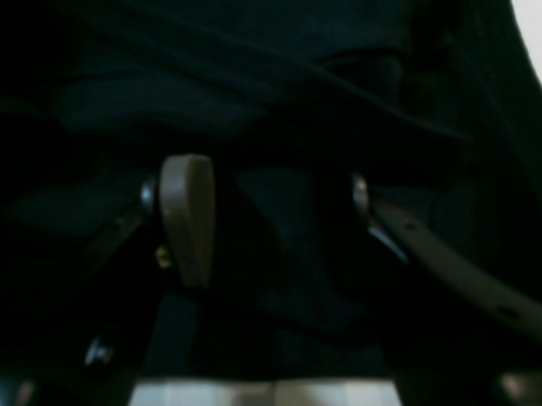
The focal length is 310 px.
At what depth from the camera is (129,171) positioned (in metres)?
0.13

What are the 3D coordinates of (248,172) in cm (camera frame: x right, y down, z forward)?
(-0.9, -1.2, 12.8)

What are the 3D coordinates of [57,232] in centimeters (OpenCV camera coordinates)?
(-8.5, 1.2, 12.1)

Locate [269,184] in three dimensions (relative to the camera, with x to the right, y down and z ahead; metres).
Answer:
(-0.001, -0.008, 0.127)

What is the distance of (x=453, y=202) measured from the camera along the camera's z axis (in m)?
0.14

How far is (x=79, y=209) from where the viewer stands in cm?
12.3

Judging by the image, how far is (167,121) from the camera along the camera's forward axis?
0.403 feet

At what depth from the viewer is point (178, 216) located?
0.08m

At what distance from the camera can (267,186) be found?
0.13m

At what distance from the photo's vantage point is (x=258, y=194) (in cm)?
12.7

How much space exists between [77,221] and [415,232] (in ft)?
0.40

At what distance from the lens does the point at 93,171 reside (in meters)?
0.13

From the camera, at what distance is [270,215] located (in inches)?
4.96
